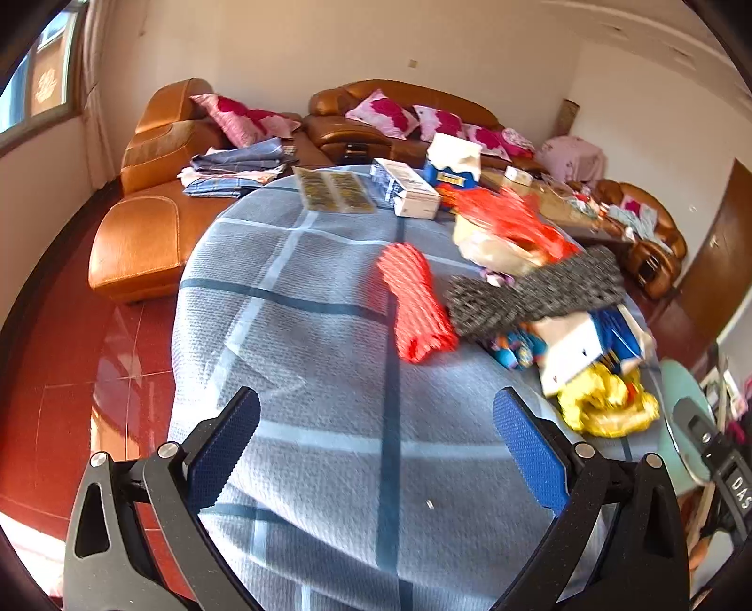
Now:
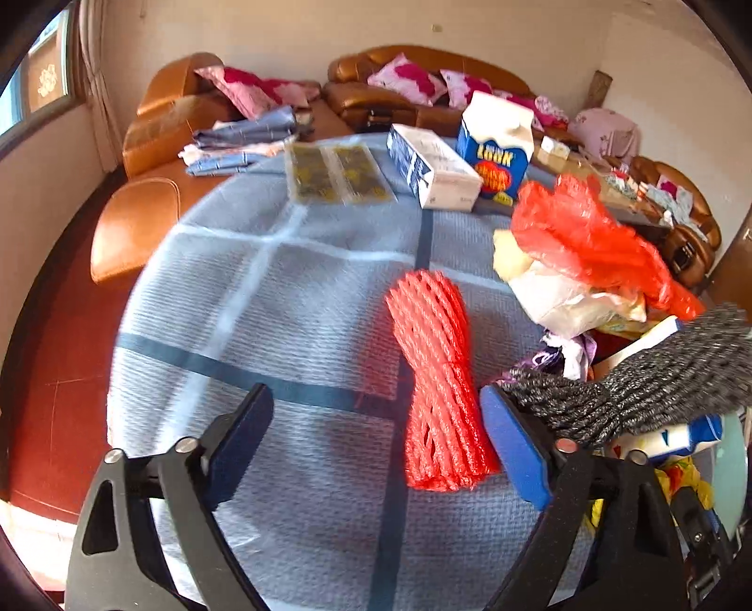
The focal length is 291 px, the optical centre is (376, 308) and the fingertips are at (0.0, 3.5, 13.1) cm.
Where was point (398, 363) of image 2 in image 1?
[386, 295]
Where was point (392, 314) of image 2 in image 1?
[381, 268]
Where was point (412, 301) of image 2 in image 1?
[393, 258]
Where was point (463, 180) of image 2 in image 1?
[426, 196]
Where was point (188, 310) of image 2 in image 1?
[243, 265]
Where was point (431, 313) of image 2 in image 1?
[405, 262]
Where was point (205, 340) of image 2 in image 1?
[259, 281]
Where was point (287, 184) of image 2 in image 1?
[300, 196]
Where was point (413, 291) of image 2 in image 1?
[393, 253]
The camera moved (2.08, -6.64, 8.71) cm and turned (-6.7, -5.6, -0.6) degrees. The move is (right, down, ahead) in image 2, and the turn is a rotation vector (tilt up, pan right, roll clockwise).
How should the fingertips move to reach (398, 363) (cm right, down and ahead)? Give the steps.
Same point in image 1: (386, 295)
Lens distortion: small
With the camera's turn undone = (386, 295) rotated by (6.7, 5.6, 0.6) degrees = (415, 261)
Disparity in y = 261 - 363 = -102 px
Pixels from centre = 261 - 308 = -47 px
Depth = (focal length · move down - pixels from centre · move ahead) / disparity = (291 · (-6.64) - (-47) · 8.71) / (-102) = (-1932.24 - (-409.37)) / (-102) = -1522.87 / (-102) = 14.9 cm
Right of the camera = (x - centre x) · depth / focal length = (398 - 376) · 14.9 / 291 = 1.1 cm
Down from the camera = (y - centre y) · depth / focal length = (363 - 308) · 14.9 / 291 = 2.8 cm
Offset = (right, down, depth) - fingertips = (1.1, 2.8, 14.9) - (0.0, 3.5, 13.1) = (1.1, -0.7, 1.8) cm
Would closing now pinch that exact spot? no
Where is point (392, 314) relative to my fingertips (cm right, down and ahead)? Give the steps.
Same point in image 1: (381, 268)
Lens distortion: small
With the camera's turn undone = (381, 268) rotated by (6.7, 5.6, 0.6) degrees = (411, 232)
Disparity in y = 232 - 314 = -82 px
Pixels from centre = 232 - 308 = -76 px
Depth = (focal length · move down - pixels from centre · move ahead) / disparity = (291 · (-6.64) - (-76) · 8.71) / (-82) = (-1932.24 - (-661.96)) / (-82) = -1270.28 / (-82) = 15.5 cm
Right of the camera = (x - centre x) · depth / focal length = (392 - 376) · 15.5 / 291 = 0.9 cm
Down from the camera = (y - centre y) · depth / focal length = (314 - 308) · 15.5 / 291 = 0.3 cm
Offset = (right, down, depth) - fingertips = (0.9, 0.3, 15.5) - (0.0, 3.5, 13.1) = (0.9, -3.2, 2.4) cm
Would closing now pinch that exact spot? no
